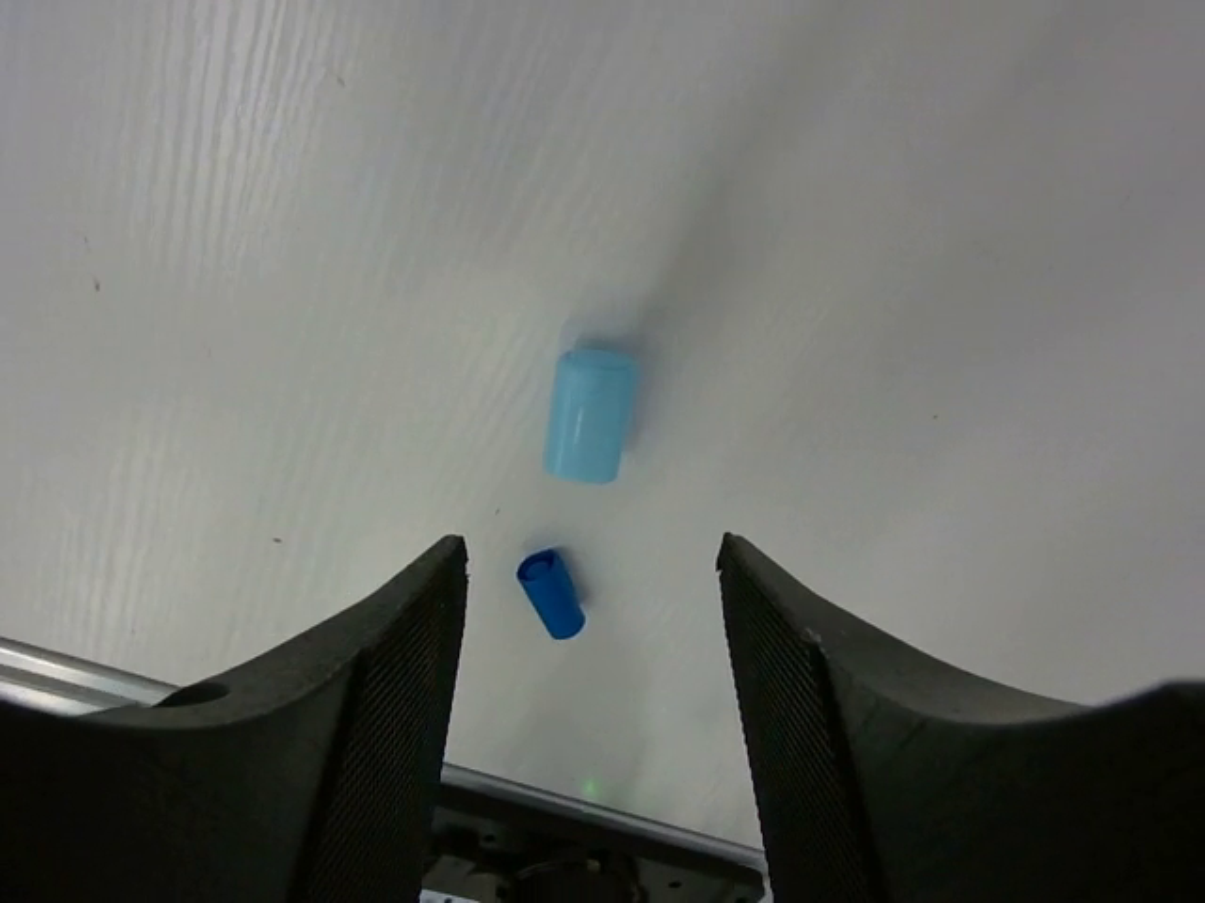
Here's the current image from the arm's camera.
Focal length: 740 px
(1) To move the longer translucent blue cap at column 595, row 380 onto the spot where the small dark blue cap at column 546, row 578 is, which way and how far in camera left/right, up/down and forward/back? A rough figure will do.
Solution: 17 mm to the left, then 64 mm down, then 40 mm forward
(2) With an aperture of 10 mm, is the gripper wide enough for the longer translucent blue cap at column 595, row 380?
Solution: Nope
